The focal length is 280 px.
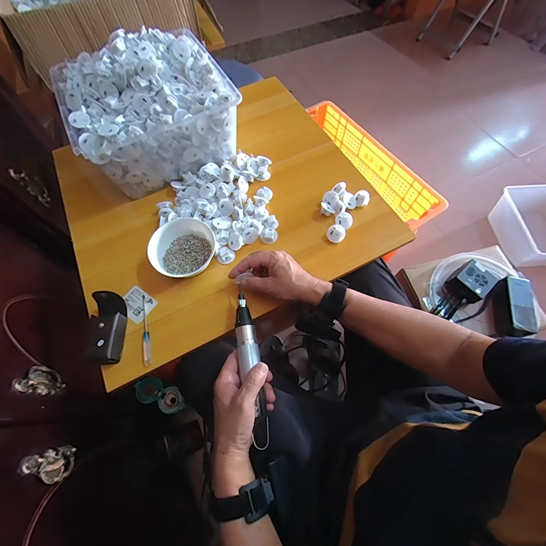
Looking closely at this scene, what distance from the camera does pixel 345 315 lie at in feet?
1.38

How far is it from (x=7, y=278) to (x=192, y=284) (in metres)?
0.28

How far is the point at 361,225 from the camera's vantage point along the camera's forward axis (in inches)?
21.52

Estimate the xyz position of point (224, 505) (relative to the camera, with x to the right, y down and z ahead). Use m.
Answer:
(-0.057, 0.269, 0.321)

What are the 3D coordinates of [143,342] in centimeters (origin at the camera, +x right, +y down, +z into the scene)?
(-21.1, 11.3, 45.3)

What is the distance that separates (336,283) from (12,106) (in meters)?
0.75

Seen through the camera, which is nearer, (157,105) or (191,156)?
(157,105)

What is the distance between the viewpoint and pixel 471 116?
1.24 m

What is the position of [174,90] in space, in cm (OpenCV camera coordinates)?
(-18.5, -34.4, 52.1)

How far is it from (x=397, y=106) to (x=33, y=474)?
1.97 meters

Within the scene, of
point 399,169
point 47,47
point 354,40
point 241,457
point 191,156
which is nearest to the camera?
point 241,457

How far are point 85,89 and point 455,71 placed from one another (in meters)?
1.79

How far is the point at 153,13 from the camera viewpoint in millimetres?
645

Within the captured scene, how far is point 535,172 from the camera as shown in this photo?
1.17 metres

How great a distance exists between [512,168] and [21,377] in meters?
1.73

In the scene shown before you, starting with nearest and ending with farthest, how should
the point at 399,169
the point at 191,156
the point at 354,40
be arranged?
the point at 191,156, the point at 399,169, the point at 354,40

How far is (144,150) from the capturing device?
495 millimetres

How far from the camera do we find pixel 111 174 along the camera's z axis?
1.647 feet

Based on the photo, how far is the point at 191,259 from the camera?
1.675ft

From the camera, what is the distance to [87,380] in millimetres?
514

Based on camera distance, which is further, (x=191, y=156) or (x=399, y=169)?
(x=399, y=169)

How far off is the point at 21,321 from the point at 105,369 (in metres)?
0.14

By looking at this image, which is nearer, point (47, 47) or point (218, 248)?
point (218, 248)
